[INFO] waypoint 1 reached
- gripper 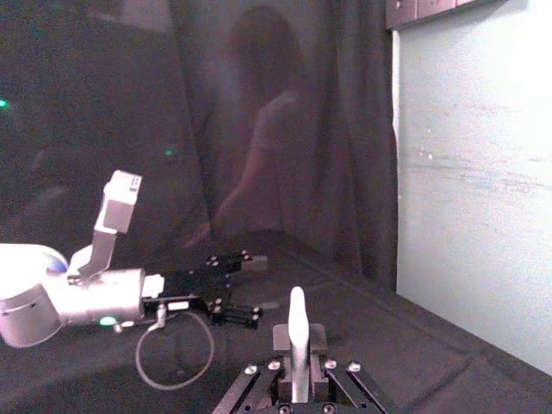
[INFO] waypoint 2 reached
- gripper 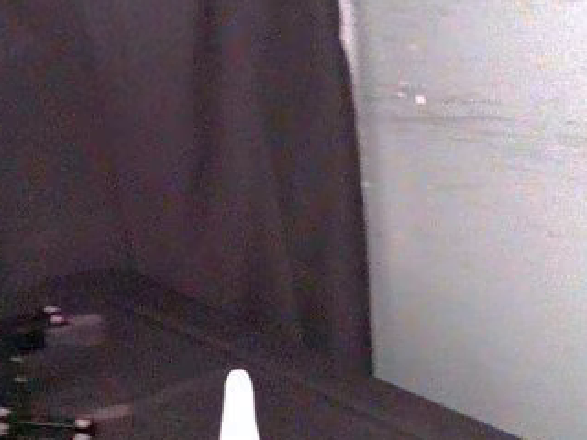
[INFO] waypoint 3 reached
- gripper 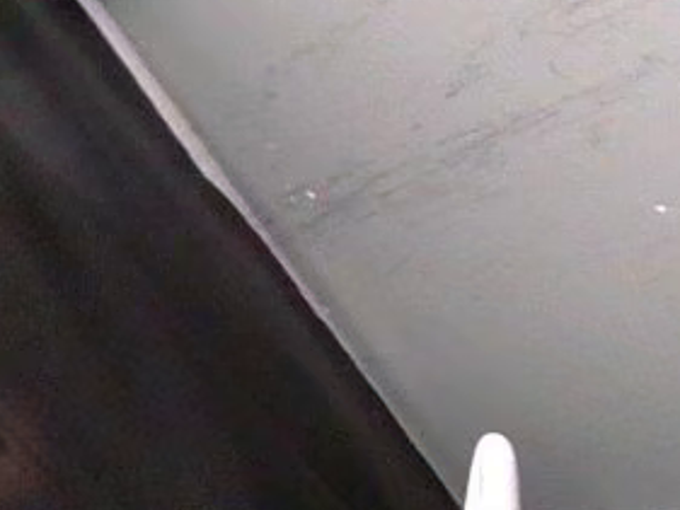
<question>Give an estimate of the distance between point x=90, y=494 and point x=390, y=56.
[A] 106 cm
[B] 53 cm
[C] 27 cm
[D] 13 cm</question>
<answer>[B]</answer>
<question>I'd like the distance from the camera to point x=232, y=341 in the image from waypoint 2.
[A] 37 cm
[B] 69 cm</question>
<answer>[B]</answer>
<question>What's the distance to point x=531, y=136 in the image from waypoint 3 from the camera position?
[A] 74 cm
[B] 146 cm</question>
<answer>[A]</answer>
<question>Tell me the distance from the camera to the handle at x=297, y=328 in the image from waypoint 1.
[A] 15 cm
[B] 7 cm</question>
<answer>[A]</answer>
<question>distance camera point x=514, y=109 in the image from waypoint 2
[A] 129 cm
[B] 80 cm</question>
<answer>[B]</answer>
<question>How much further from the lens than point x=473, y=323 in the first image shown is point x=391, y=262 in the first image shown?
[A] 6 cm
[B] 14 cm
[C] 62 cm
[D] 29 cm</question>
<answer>[B]</answer>
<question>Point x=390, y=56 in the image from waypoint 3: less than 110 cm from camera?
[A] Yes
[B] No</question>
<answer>[A]</answer>
